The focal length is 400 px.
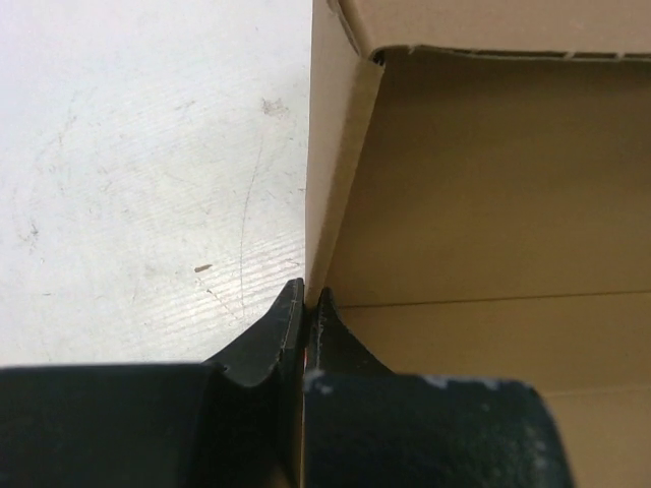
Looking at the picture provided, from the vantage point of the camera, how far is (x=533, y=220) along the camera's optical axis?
0.210 metres

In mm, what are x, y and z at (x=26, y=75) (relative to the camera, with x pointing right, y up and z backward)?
(-223, 130, -297)

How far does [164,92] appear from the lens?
29.8cm

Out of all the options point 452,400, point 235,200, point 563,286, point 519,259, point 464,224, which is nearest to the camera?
point 452,400

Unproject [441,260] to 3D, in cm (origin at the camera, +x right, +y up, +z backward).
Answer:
(6.5, -0.7, -22.1)

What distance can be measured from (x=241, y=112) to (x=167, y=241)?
0.110 m

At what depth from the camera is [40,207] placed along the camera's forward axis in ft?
0.941

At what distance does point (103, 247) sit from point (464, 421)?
0.305m

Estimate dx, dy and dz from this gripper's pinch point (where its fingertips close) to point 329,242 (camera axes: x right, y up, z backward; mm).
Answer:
(7, 19, 39)

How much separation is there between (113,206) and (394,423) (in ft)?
1.001

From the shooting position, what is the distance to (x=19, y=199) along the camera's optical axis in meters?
0.287

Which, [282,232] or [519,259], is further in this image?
[282,232]

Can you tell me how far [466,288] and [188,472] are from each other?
0.230m

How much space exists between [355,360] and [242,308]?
0.213m

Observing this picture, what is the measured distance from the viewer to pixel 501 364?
0.234 m

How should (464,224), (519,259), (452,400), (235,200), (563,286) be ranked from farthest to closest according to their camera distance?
(235,200) → (563,286) → (519,259) → (464,224) → (452,400)

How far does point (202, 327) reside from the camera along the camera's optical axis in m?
0.280

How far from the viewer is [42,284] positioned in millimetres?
281

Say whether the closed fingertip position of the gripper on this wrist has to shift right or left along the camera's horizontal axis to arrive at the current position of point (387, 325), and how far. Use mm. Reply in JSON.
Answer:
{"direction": "right", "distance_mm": 42}

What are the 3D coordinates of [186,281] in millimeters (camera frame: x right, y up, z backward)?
(-97, -23, -283)

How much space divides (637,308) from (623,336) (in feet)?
0.084

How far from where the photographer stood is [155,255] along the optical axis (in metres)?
0.285

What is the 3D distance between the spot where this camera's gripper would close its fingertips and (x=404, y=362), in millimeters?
102

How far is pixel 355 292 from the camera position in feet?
0.752

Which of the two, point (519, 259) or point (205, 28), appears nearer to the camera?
point (519, 259)

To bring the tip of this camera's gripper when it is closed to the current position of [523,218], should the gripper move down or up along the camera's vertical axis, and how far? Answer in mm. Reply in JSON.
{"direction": "up", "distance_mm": 33}

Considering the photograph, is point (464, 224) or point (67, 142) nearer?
point (464, 224)
